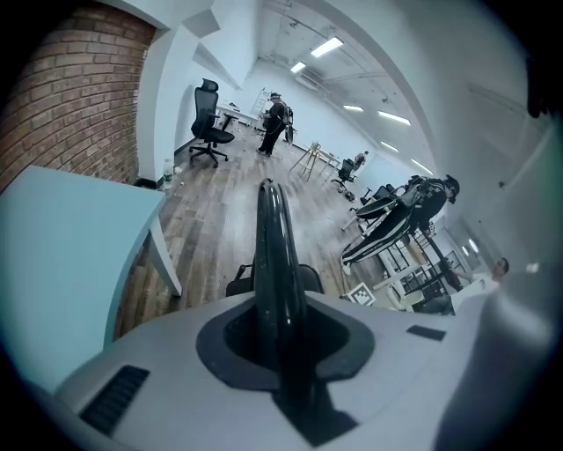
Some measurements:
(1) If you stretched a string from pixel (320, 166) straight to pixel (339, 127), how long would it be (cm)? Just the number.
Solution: 199.1
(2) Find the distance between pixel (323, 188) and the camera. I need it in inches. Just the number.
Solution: 136.1
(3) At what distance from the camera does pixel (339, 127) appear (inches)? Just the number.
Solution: 187.0
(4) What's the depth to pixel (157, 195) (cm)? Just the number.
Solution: 25.3
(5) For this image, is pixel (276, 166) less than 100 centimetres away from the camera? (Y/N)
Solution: N
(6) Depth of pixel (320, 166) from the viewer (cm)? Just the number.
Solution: 552.5
